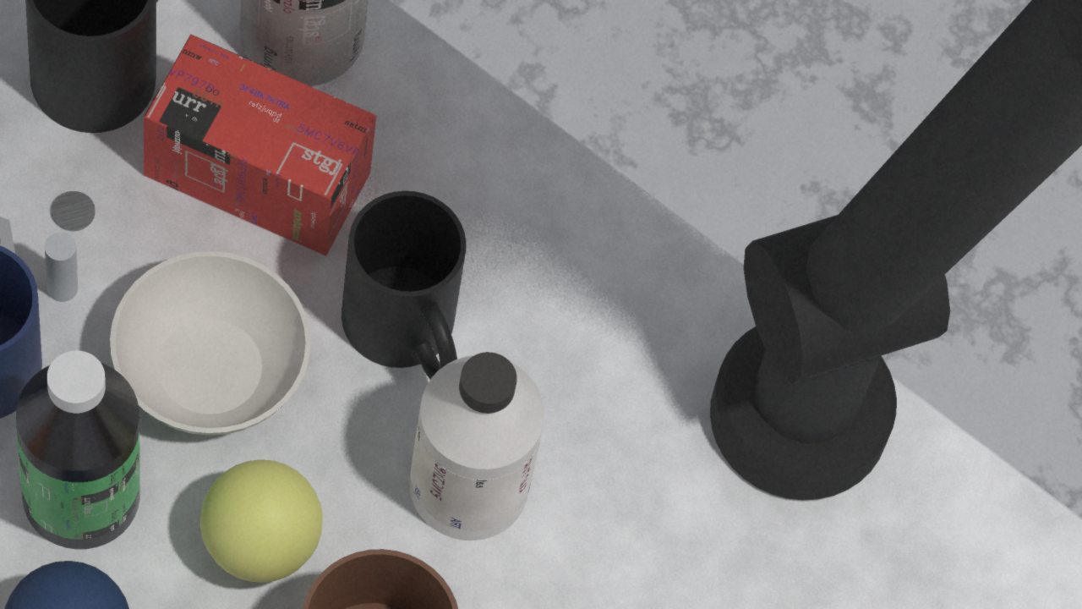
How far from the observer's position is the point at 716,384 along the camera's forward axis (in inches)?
87.89

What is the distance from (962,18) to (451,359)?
121.3 cm

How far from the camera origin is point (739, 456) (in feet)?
7.288

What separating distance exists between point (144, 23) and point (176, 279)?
146mm

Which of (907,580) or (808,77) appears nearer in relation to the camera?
(907,580)

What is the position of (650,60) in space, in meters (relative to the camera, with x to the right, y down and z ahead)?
(0.090, -0.201, 3.249)

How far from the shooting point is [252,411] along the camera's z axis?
2219mm

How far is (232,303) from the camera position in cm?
224.8

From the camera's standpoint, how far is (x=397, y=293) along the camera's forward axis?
2.168m

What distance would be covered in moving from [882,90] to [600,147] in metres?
0.242

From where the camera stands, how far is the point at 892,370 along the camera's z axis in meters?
3.147

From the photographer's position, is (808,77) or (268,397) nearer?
(268,397)

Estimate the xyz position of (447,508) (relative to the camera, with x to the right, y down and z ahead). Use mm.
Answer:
(-51, 113, 2177)

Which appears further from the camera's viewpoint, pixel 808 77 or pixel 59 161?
pixel 808 77

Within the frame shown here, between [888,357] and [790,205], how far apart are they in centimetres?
15.2

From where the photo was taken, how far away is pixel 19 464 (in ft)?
7.036

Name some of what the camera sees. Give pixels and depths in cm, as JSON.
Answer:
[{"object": "bottle", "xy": [79, 452], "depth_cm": 208.2}, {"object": "mug", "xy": [403, 281], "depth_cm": 227.2}]

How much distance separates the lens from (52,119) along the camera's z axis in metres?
2.300
